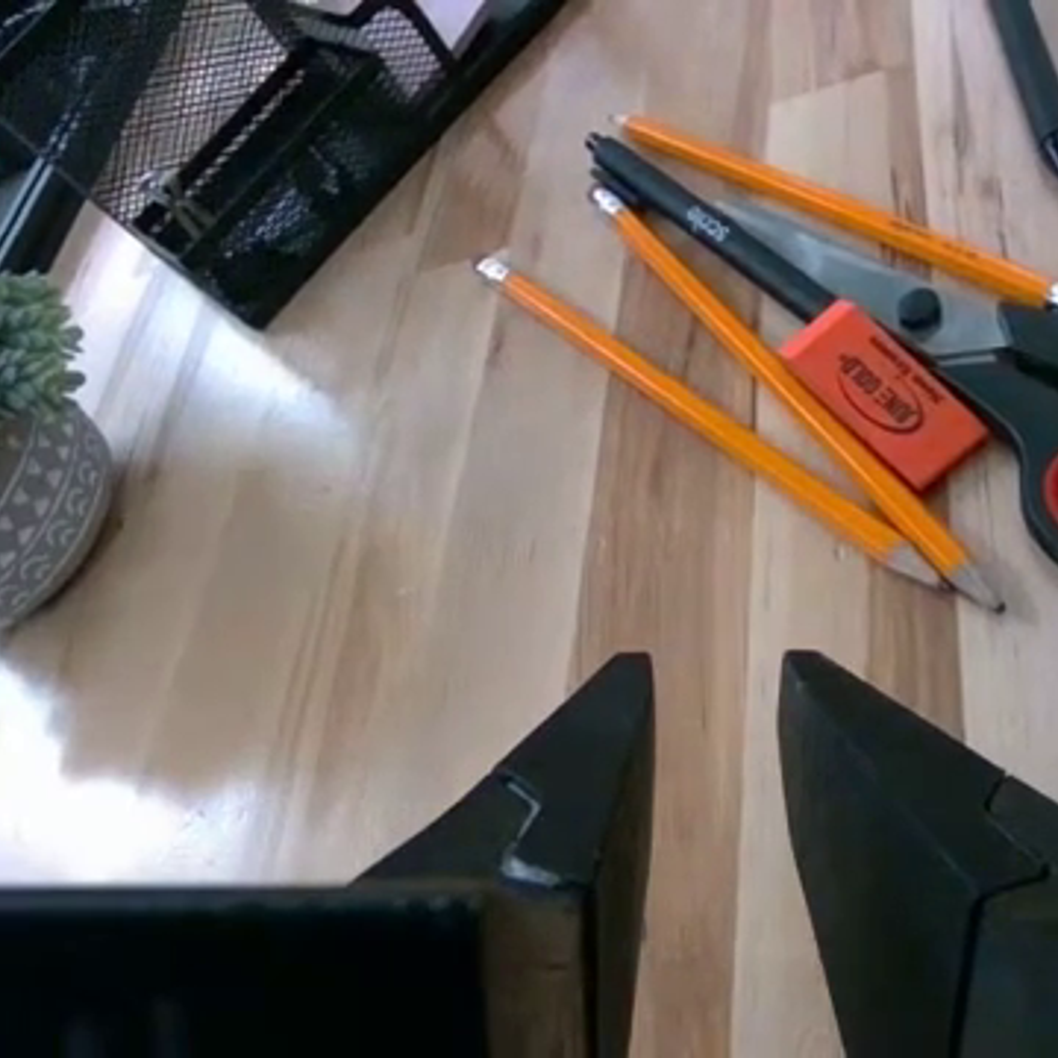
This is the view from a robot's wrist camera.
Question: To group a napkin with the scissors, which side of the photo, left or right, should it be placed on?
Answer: right

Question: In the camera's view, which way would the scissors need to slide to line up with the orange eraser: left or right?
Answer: left

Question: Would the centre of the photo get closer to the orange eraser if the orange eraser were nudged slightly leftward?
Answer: yes

